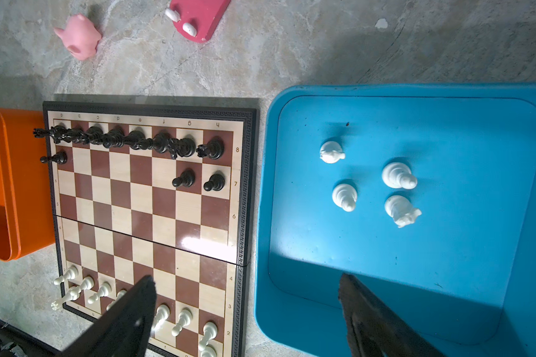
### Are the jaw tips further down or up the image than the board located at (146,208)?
down

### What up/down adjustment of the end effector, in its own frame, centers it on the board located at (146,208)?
62 mm down

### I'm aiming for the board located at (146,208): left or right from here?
left

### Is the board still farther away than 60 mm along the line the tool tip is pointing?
yes

